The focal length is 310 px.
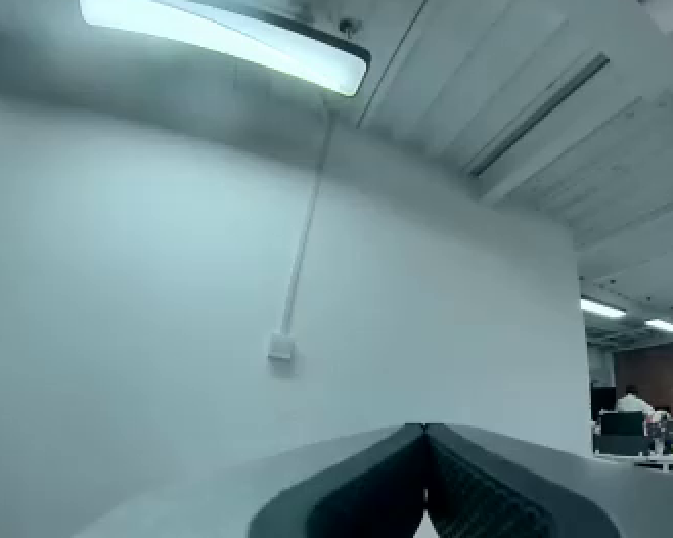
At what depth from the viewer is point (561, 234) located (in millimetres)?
2012

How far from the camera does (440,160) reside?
1859 mm

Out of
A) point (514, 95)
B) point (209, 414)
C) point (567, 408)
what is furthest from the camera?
point (567, 408)

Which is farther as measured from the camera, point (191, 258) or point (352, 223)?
point (352, 223)

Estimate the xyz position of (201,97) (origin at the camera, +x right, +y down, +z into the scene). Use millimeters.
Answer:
(-764, -909, 1561)

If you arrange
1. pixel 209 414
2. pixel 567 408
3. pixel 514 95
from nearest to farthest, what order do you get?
pixel 209 414 → pixel 514 95 → pixel 567 408

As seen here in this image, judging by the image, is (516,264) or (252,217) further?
(516,264)

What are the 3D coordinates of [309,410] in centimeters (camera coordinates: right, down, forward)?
(-12.1, 55.3, 117.8)

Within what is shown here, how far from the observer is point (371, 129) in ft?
5.80

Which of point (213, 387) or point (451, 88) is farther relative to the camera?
point (451, 88)

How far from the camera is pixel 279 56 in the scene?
1.04 m

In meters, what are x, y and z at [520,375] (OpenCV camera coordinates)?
(1.001, 0.610, 1.453)

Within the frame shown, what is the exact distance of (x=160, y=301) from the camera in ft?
3.90

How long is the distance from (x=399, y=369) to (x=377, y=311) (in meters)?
0.28

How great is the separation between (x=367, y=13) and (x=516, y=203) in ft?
5.26

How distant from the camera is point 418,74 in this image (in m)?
1.35

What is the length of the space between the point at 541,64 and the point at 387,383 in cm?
166.2

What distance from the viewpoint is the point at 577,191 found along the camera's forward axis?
177.6cm

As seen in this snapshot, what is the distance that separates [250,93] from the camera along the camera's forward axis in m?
1.65

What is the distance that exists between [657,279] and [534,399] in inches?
122.57

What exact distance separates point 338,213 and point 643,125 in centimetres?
185.4

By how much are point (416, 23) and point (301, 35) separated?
0.55m

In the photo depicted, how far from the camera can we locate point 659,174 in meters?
1.34
